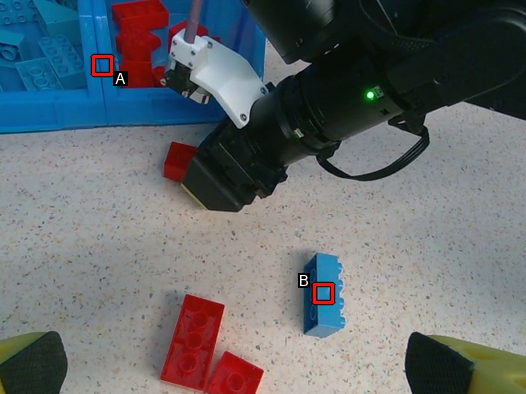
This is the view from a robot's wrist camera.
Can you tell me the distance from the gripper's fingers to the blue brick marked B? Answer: Roughly 21.1cm
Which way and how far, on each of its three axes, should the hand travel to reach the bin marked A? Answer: Left: 11.4cm, up: 5.3cm and forward: 25.9cm
